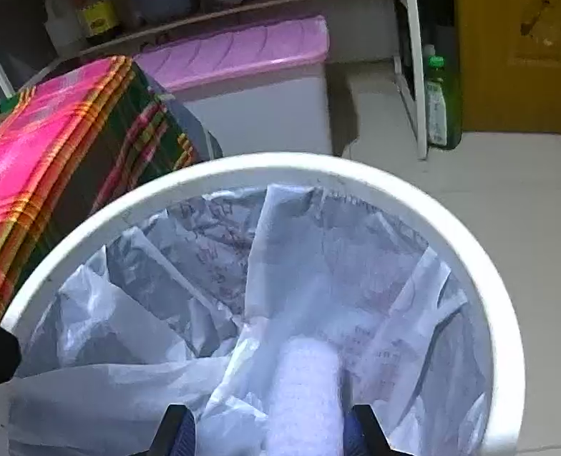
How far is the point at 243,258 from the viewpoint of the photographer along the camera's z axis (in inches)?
11.18

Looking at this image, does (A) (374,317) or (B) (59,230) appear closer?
(A) (374,317)

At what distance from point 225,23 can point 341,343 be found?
3.713 feet

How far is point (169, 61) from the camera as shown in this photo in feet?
3.358

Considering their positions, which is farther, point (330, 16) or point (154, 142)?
point (330, 16)

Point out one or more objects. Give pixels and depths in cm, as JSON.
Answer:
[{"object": "lined bin", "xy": [496, 285], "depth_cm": 16.2}]

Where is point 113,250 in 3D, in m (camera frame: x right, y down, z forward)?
(-0.099, 0.011, 0.248)

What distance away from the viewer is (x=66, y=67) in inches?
49.53

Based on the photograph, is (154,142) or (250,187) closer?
(250,187)

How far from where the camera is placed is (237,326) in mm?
320

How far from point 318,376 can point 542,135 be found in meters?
1.133

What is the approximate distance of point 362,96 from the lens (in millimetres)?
1363

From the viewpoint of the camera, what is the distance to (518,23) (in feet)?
2.889

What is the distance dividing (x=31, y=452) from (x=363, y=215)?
209mm

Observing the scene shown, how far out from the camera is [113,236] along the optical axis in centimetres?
24.7

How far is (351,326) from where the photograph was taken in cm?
26.4

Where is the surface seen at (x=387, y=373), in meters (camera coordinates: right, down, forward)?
(0.064, 0.085, 0.246)

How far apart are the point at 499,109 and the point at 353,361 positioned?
3.348 feet
